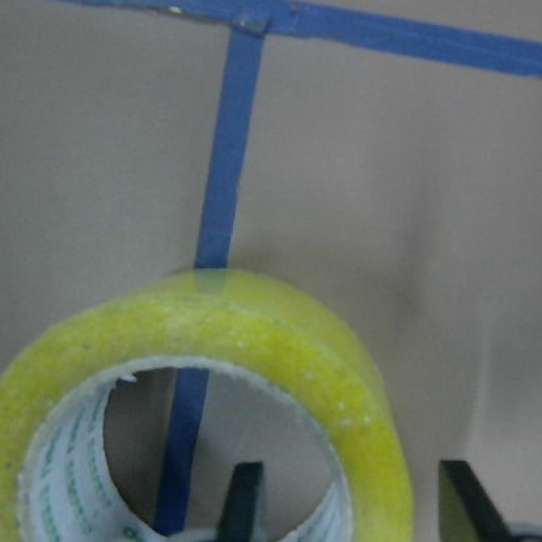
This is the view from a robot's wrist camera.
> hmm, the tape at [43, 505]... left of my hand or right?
left
